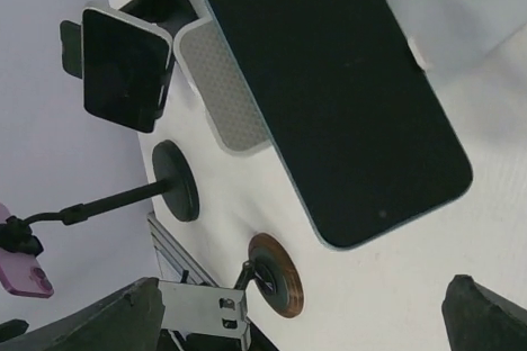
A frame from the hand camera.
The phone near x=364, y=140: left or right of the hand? Right, no doubt.
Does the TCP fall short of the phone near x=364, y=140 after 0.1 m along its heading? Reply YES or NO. NO
